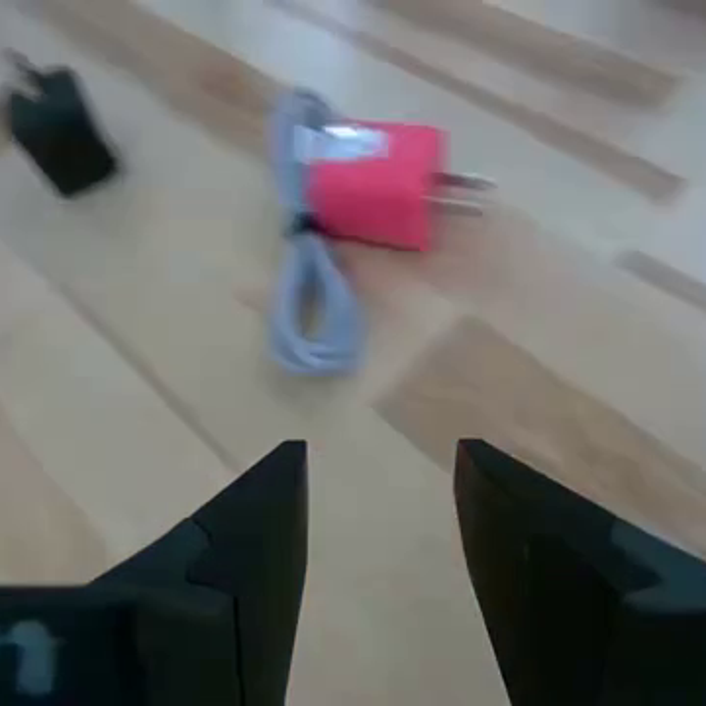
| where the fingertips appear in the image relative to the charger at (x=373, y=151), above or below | below |
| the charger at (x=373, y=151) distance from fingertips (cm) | 13.3 |
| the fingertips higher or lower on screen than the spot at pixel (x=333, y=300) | lower |
